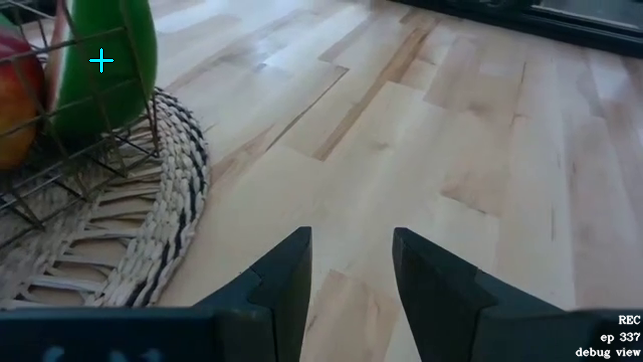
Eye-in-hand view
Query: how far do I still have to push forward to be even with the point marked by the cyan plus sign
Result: 8.3cm.
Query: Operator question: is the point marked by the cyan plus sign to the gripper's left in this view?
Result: Yes.
